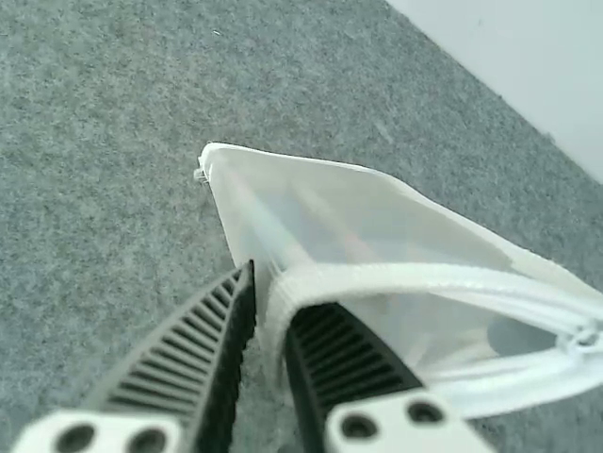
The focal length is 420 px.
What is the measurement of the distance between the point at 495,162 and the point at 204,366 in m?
0.337

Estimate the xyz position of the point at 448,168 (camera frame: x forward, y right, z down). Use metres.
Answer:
(0.340, 0.117, -0.050)

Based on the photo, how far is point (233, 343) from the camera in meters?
0.106

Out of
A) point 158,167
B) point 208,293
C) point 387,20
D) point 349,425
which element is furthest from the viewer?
point 387,20

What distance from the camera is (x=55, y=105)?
0.250 meters

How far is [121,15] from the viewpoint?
0.920 ft

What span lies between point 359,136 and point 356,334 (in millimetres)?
237

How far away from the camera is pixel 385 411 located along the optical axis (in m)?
0.075

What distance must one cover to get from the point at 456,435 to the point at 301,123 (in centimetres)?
25.9

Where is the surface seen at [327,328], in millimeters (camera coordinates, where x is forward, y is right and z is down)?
(107, 6, 25)

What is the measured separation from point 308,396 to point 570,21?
14.71 inches

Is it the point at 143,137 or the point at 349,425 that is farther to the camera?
the point at 143,137

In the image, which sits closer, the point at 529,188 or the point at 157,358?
the point at 157,358

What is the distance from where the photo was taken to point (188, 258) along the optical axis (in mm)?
254

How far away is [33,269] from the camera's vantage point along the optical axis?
0.227 meters

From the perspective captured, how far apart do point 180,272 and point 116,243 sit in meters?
0.039

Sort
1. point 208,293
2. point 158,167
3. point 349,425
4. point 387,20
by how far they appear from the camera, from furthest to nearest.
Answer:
point 387,20 > point 158,167 > point 208,293 > point 349,425

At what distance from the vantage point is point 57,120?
24.9 cm

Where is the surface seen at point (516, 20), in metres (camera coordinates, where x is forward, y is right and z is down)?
(0.348, 0.175, -0.172)

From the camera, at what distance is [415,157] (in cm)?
33.1

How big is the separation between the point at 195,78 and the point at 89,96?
0.066 metres

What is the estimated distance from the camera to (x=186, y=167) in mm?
266

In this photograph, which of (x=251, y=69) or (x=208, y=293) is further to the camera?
(x=251, y=69)
